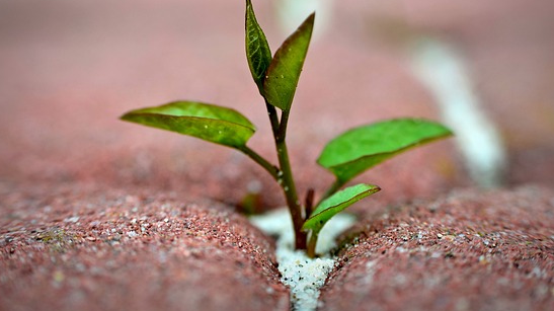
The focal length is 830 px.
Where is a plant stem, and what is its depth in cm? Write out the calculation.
Pixel: (287, 174)
Endpoints: (272, 105), (301, 248)
Apparent span = sqrt((301 - 272)^2 + (248 - 105)^2) = 146 px
Physical span ≈ 2.9 cm
Depth = focal length * physical span / apparent span = 830 * 2.9 / 146 = 16.5 cm
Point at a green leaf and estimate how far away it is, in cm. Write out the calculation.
Pixel: (196, 122)
Endpoints: (122, 115), (254, 131)
Apparent span = sqrt((254 - 122)^2 + (131 - 115)^2) = 133 px
Physical span ≈ 2.5 cm
Depth = focal length * physical span / apparent span = 830 * 2.5 / 133 = 15.6 cm
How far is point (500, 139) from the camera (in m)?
0.243
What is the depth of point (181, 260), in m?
0.148
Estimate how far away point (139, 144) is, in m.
0.228
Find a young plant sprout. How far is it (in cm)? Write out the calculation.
Pixel: (280, 103)
Endpoints: (128, 112), (374, 164)
Apparent span = sqrt((374 - 128)^2 + (164 - 112)^2) = 251 px
Physical span ≈ 4.9 cm
Depth = focal length * physical span / apparent span = 830 * 4.9 / 251 = 16.2 cm
